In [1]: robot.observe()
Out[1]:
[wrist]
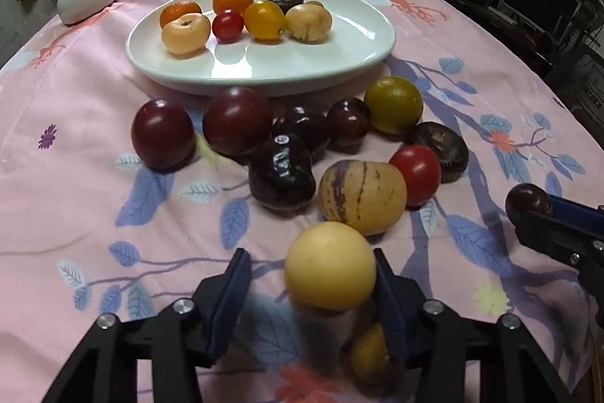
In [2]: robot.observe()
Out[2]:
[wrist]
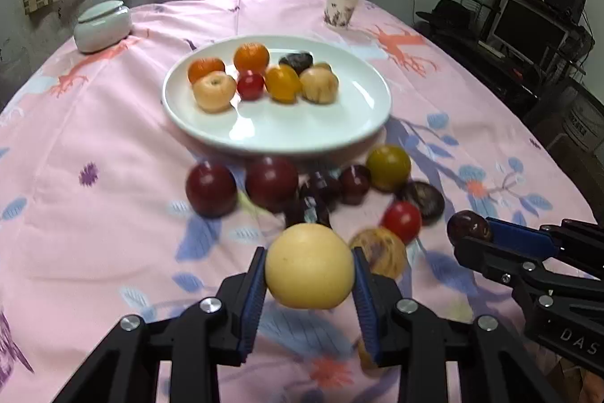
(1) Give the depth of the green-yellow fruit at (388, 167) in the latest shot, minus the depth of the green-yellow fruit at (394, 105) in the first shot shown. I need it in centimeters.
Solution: 6.0 cm
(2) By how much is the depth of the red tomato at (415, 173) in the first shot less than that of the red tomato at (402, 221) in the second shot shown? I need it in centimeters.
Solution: 5.7 cm
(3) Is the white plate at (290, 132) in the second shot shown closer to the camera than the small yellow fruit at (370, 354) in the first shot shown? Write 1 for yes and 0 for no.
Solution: 0
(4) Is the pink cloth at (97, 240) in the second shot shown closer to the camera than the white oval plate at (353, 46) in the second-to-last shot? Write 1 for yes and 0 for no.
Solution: 1
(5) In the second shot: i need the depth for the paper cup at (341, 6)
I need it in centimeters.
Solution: around 46.6 cm
